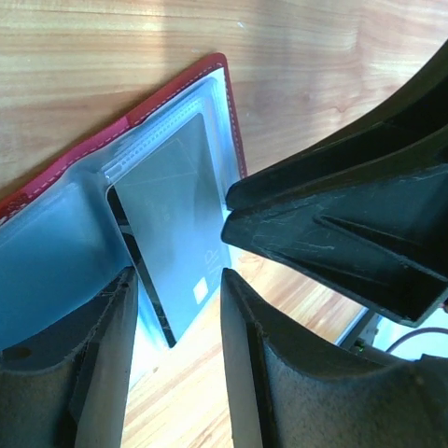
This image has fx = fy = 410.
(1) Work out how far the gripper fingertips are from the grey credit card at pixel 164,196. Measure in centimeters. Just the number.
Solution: 3.0
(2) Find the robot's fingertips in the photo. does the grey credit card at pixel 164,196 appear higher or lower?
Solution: higher
